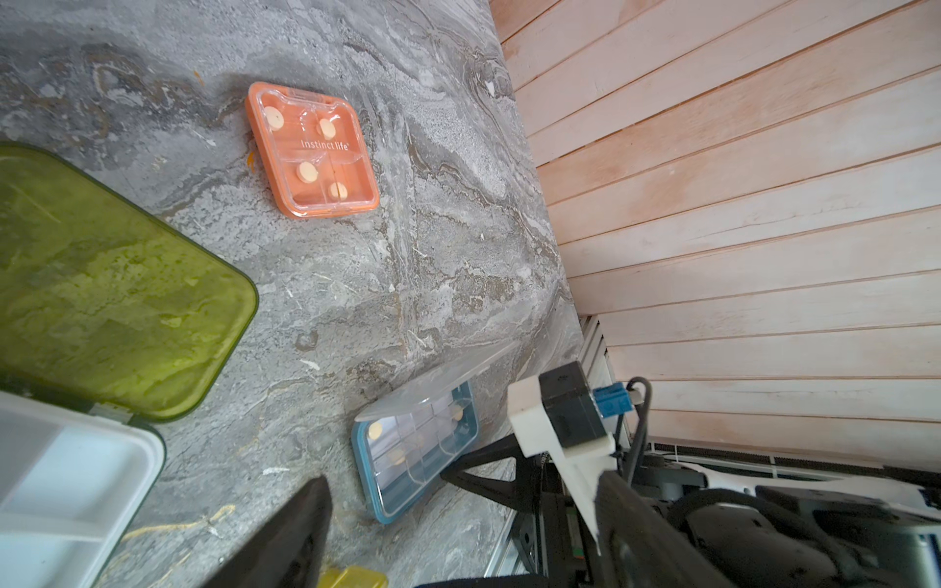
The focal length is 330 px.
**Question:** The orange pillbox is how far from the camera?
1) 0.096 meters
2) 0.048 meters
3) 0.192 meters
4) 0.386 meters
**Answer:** 3)

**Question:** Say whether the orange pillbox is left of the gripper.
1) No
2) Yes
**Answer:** 2)

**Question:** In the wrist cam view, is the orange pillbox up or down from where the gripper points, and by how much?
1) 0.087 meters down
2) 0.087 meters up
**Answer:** 2)

